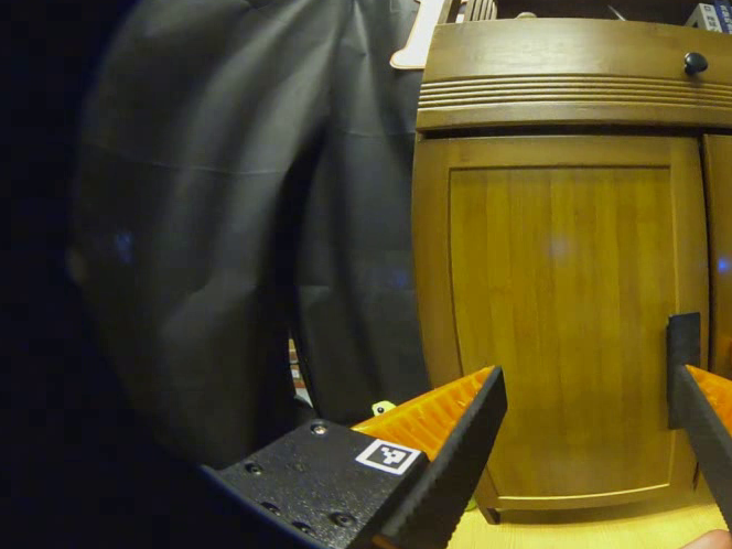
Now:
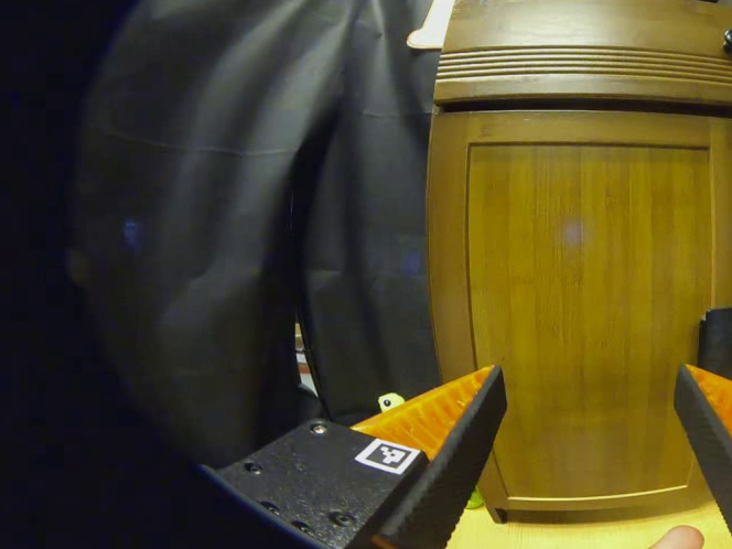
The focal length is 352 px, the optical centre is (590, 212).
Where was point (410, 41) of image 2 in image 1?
[393, 61]
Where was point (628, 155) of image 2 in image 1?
[594, 177]
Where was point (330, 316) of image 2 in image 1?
[322, 330]
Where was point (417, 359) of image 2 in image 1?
[406, 370]
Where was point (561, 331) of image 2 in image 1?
[538, 338]
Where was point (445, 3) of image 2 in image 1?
[427, 25]
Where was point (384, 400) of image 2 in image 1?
[377, 408]
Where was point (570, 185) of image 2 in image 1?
[541, 205]
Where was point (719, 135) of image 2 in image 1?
[679, 154]
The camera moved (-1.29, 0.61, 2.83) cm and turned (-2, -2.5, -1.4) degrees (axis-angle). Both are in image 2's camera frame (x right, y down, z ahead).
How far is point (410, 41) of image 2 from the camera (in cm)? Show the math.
Match in image 1: (393, 61)
Lens distortion: too large to triangulate
Depth by eye ≈ 63.2 cm
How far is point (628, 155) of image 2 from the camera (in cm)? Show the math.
Match in image 1: (594, 177)
Lens distortion: too large to triangulate
Depth by eye ≈ 28.6 cm
